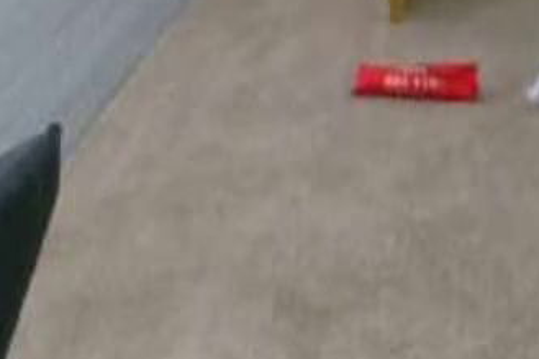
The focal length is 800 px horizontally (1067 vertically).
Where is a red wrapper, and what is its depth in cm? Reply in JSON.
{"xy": [407, 81], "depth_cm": 134.1}
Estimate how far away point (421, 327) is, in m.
0.899
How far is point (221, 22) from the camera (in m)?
1.851
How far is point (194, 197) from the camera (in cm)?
122.4
